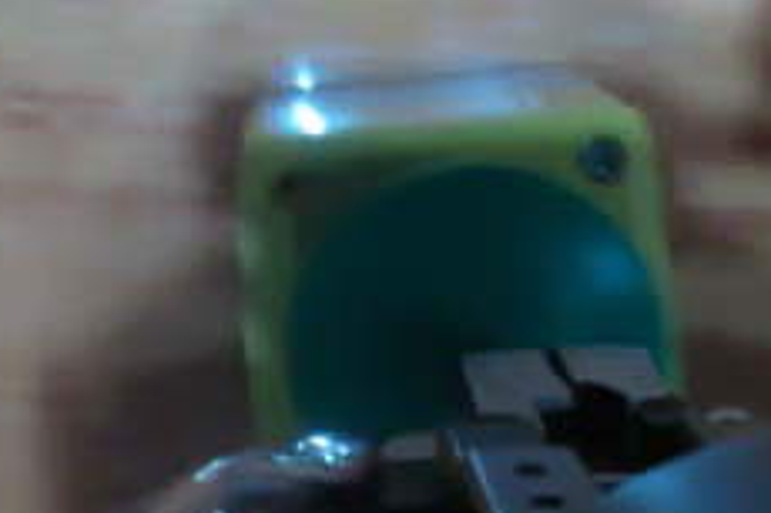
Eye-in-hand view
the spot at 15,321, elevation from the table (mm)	0
